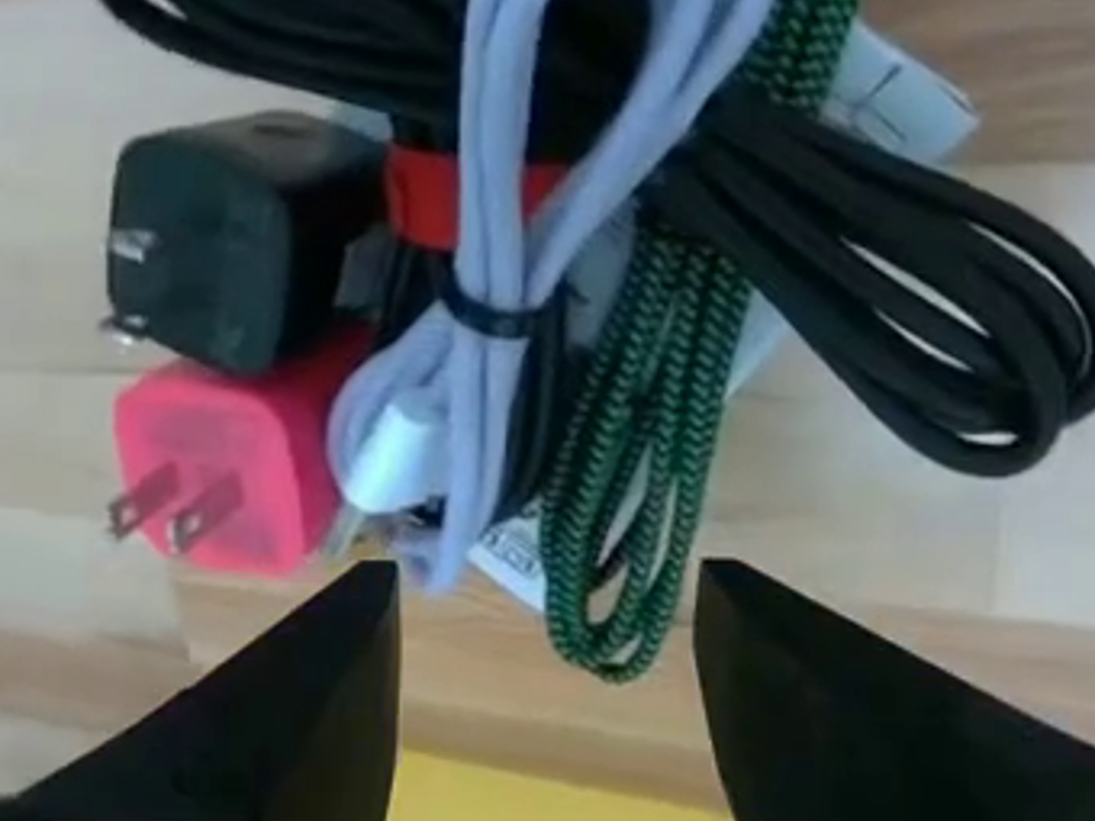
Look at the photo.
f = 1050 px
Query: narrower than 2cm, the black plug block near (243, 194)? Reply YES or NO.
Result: NO
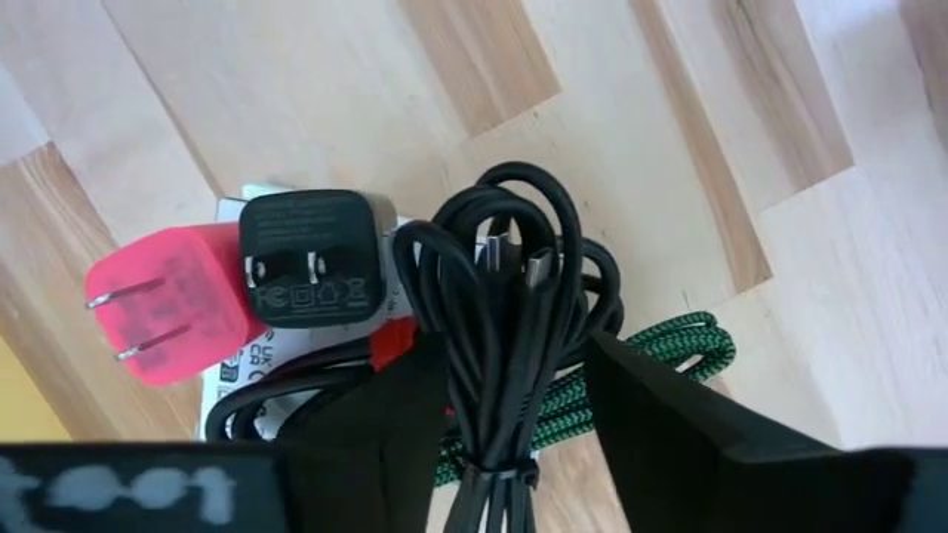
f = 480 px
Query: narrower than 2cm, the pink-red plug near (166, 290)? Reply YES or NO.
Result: NO
